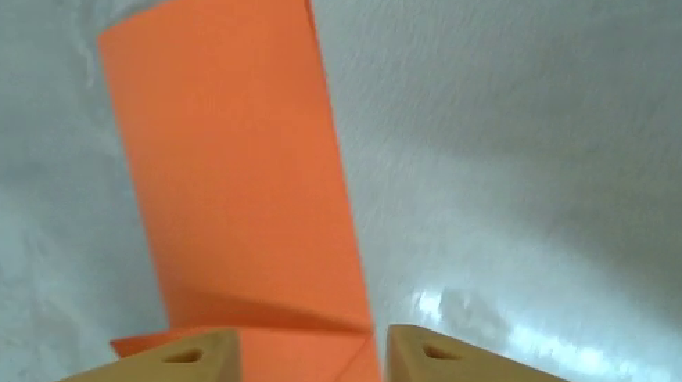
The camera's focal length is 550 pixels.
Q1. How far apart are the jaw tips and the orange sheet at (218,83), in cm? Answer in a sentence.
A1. The Euclidean distance from the gripper fingertips to the orange sheet at (218,83) is 9.3cm.

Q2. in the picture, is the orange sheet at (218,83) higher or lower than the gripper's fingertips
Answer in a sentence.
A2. In the picture, the orange sheet at (218,83) appears higher than the gripper's fingertips.

